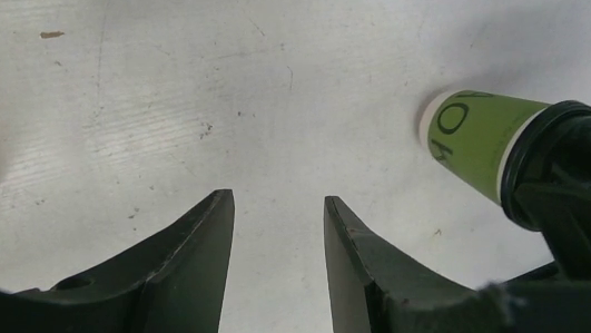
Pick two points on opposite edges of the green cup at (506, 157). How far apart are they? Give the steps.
Real size ~ 7.0 cm
Opposite edges: (480, 191), (548, 105)
Apparent size = sqrt((548 - 480)**2 + (191 - 105)**2) = 110 px
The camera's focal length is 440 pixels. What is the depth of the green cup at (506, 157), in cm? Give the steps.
Distance from the camera = focal length * real size / apparent size = 440 * 7.0 / 110 = 28.0 cm
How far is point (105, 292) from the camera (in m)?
0.066
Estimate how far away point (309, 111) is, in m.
0.340
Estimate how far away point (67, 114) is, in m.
0.275
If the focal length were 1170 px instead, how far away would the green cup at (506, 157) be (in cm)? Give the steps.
Distance from the camera = focal length * real size / apparent size = 1170 * 7.0 / 110 = 74.5 cm
